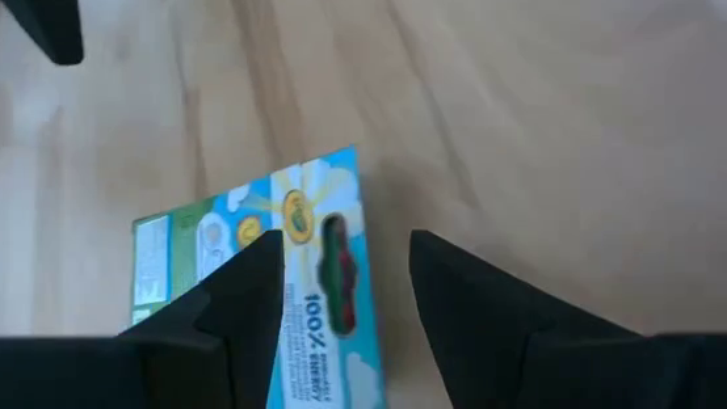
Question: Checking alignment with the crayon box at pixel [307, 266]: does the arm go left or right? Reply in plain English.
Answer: With the gripper as reference, the crayon box at pixel [307, 266] sits to the left.

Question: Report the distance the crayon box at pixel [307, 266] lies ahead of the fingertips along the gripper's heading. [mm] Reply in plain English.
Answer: The axial distance from the jaws to the crayon box at pixel [307, 266] is 9 mm.

